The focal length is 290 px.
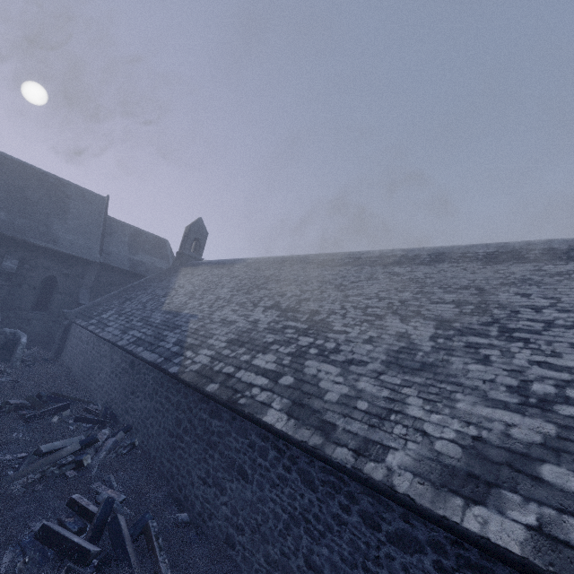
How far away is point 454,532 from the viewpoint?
10.8 ft

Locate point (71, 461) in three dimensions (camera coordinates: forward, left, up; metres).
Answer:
(6.79, 5.11, -4.13)

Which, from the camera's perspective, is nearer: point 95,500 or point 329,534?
point 329,534

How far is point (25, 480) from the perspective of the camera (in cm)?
610

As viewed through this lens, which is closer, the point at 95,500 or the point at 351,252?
the point at 95,500

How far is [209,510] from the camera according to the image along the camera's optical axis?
6129 millimetres

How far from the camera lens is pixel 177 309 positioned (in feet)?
44.3

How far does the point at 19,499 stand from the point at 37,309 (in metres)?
18.5

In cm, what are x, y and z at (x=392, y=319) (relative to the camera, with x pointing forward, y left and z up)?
(760, -279, -87)

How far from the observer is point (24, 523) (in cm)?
539

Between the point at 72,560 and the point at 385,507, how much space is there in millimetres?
4985

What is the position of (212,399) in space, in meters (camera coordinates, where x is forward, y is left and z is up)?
(6.82, 1.78, -2.67)

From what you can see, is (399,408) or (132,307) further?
(132,307)

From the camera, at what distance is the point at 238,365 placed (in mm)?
7637

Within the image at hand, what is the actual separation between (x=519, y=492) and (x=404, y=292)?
19.6 ft

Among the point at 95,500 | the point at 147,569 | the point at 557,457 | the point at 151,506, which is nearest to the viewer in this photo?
the point at 557,457

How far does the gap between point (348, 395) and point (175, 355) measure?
6.10 m

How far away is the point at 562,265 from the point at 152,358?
40.7 ft

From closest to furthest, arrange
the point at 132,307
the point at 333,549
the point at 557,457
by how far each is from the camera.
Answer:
the point at 557,457
the point at 333,549
the point at 132,307

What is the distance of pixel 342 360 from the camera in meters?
6.59

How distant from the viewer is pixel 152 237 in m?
28.3

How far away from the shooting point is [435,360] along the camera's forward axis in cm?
577

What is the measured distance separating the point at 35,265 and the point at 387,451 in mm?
24118
